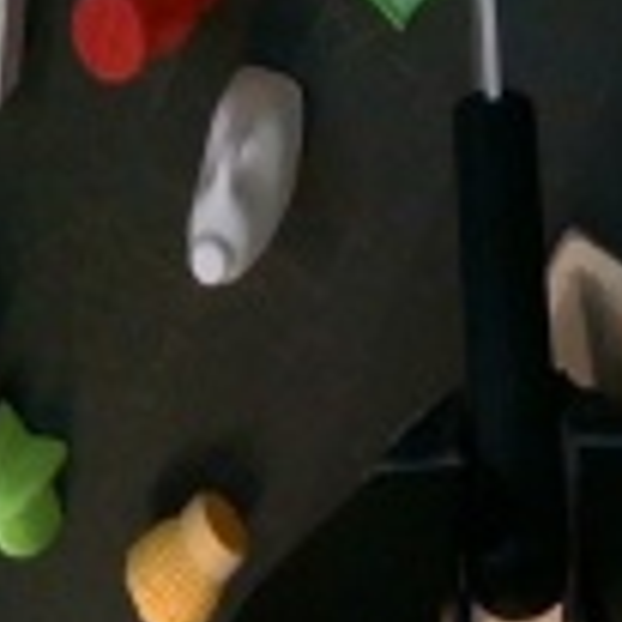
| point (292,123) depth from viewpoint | 333 mm |
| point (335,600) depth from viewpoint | 87 mm |
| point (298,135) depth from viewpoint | 342 mm |
